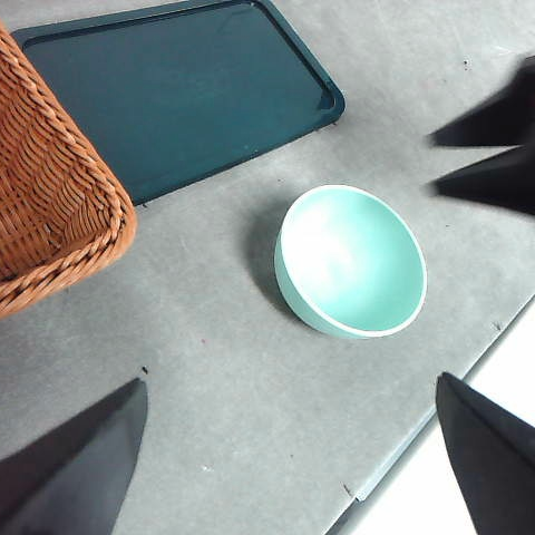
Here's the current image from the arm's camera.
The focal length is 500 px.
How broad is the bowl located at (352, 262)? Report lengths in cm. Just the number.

11.7

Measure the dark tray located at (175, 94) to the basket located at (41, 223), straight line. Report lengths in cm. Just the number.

16.5

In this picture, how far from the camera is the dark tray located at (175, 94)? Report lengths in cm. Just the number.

42.4

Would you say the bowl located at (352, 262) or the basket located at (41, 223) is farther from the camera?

bowl

